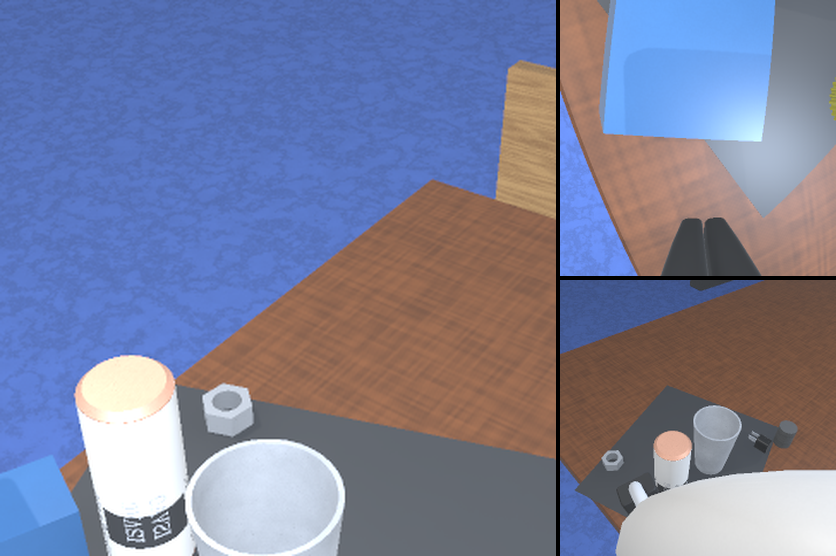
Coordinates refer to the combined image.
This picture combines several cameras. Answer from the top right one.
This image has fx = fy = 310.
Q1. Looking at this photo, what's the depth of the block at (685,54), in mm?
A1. 88 mm from the camera.

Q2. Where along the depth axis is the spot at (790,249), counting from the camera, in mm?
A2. It's roughly 189 mm from the lens.

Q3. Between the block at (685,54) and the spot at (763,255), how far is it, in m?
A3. Around 0.144 m, point to point.

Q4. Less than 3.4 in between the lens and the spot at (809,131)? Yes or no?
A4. No.

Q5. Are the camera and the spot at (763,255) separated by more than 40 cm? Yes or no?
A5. No.

